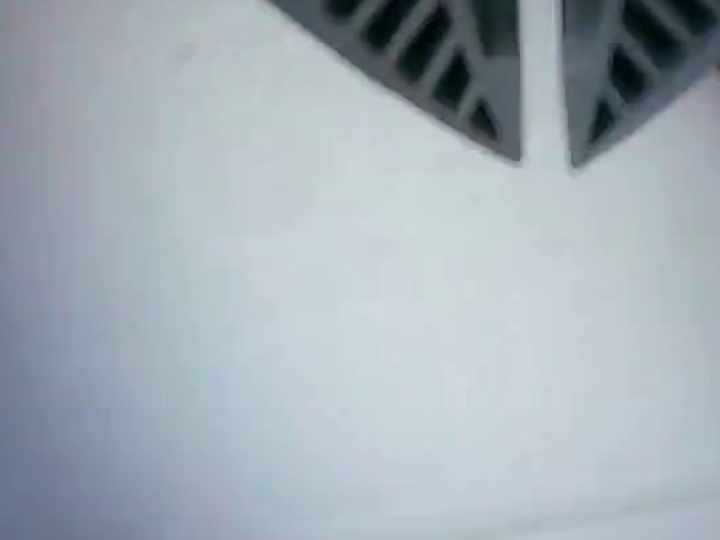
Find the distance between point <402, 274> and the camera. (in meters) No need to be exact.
0.30 m.
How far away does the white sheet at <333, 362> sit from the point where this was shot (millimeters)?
290 mm.
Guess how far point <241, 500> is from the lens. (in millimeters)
280 mm.
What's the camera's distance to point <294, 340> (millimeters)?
290 mm.
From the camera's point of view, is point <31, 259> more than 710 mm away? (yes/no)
No.
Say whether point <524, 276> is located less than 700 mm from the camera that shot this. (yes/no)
Yes.
